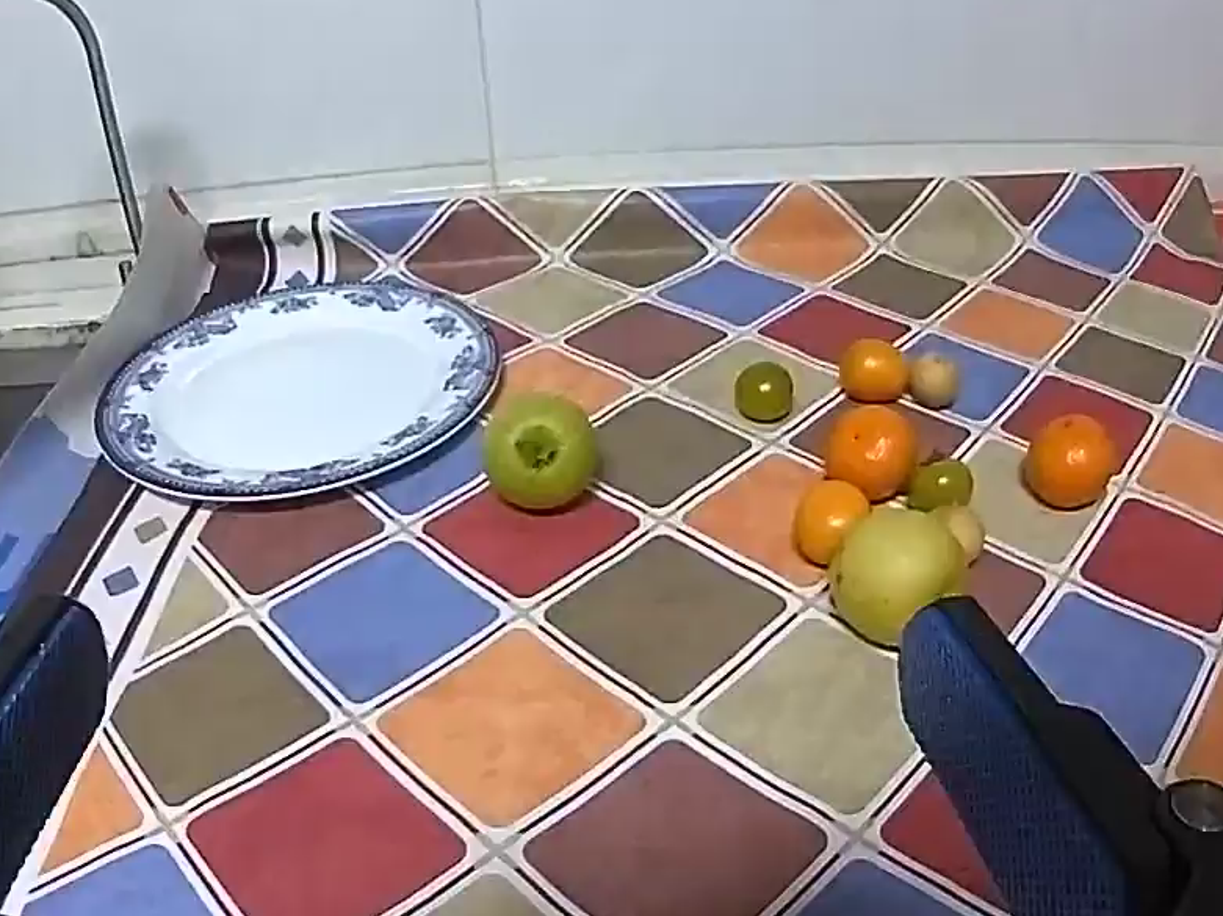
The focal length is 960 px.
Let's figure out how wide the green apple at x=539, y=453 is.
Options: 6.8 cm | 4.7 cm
4.7 cm
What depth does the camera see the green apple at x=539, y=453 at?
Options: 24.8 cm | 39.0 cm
39.0 cm
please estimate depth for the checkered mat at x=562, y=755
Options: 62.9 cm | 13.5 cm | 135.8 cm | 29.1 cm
29.1 cm
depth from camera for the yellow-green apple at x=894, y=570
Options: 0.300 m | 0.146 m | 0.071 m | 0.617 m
0.300 m
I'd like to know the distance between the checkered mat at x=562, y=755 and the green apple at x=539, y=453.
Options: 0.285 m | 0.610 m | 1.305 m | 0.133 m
0.133 m
